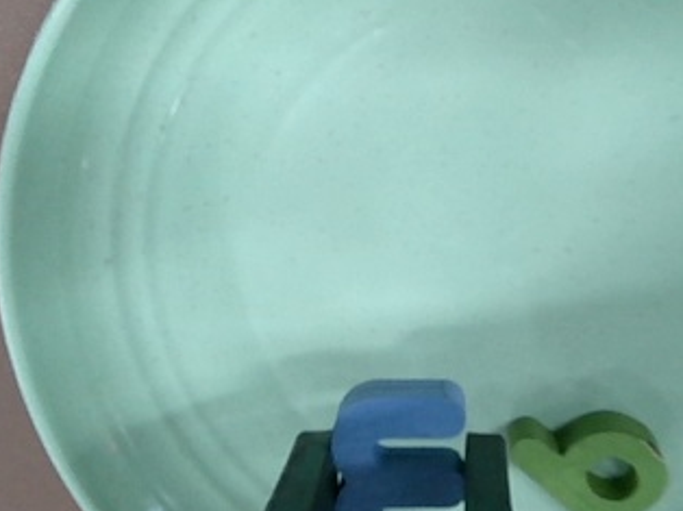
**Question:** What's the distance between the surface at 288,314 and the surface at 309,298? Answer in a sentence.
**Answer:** The distance separating the surface at 288,314 and the surface at 309,298 is roughly 6 mm.

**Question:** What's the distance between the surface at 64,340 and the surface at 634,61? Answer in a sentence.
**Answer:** The distance separating the surface at 64,340 and the surface at 634,61 is roughly 128 mm.

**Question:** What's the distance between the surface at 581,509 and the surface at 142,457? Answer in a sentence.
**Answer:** The distance separating the surface at 581,509 and the surface at 142,457 is roughly 98 mm.

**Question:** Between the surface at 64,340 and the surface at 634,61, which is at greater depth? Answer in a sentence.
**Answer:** Of the surface at 64,340 and the surface at 634,61, the more remote from the camera is the surface at 64,340.

